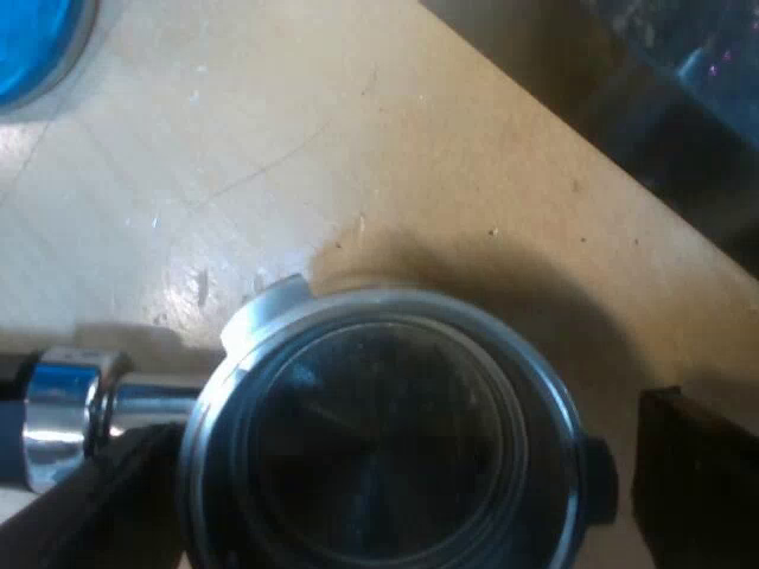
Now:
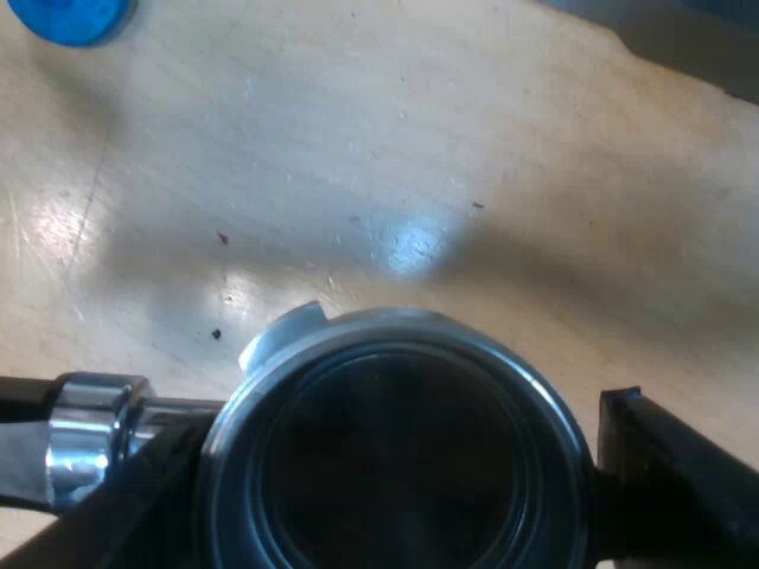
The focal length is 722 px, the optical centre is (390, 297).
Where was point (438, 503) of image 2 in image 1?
moved
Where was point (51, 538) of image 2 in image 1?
on the gripper
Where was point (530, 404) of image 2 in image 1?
on the gripper
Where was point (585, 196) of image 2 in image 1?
out of view
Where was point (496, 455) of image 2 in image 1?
moved
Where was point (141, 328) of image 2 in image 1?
out of view
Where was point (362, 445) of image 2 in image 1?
moved
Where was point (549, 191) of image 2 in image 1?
out of view
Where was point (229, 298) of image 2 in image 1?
out of view
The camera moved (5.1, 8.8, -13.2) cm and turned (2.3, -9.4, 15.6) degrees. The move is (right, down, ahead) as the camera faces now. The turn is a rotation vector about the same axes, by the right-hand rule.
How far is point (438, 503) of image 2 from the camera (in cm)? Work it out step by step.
Same point in image 1: it moved, so can't triangulate
Estimated depth ≈ 11.9 cm
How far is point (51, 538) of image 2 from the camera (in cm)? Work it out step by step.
Same point in image 1: it moves with the camera, so can't triangulate
Estimated depth ≈ 7.4 cm
